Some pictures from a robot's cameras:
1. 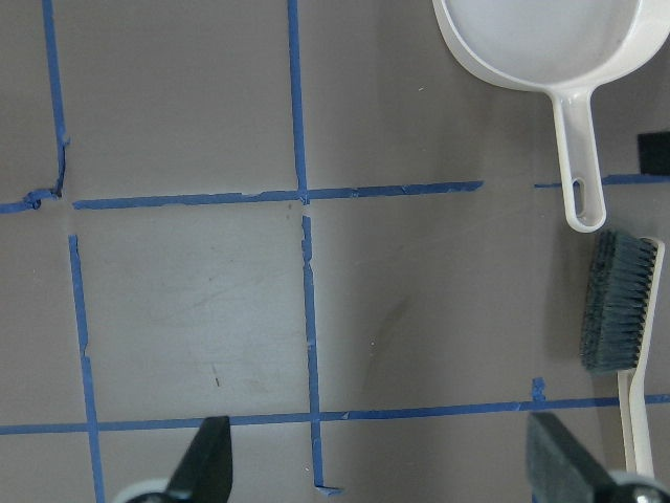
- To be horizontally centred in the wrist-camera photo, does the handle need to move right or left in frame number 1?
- Left.
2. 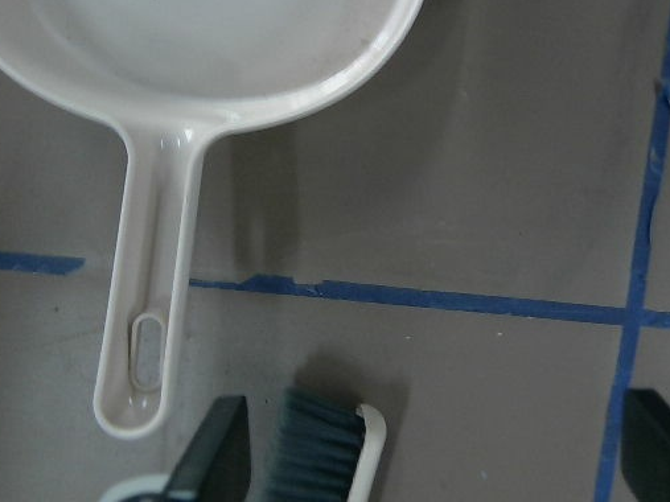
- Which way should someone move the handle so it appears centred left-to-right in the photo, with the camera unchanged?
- Right.
